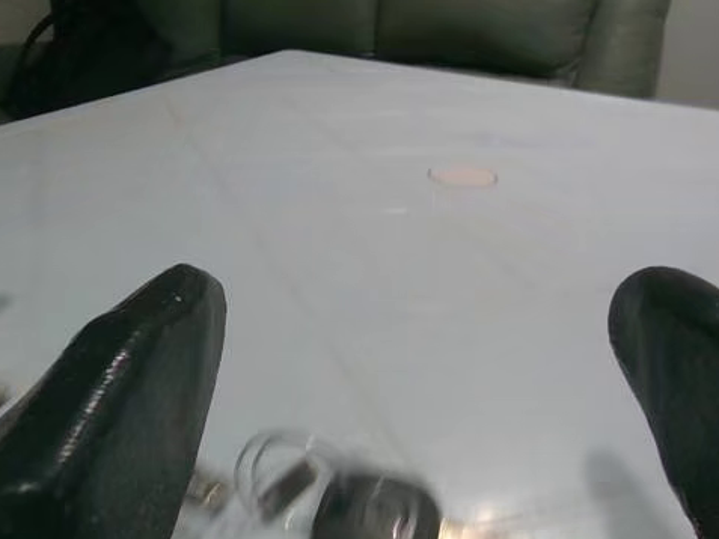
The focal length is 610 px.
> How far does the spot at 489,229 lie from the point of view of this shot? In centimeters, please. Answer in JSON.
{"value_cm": 37.1}
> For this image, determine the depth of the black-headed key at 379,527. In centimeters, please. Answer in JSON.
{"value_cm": 16.9}
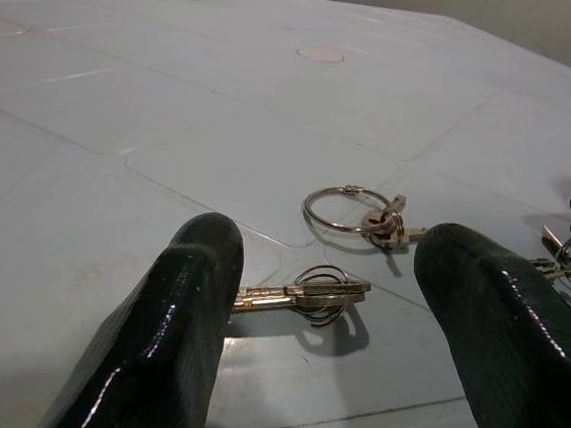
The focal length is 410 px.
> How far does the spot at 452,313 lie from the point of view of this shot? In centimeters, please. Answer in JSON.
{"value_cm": 8.5}
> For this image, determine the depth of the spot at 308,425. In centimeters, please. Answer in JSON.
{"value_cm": 11.1}
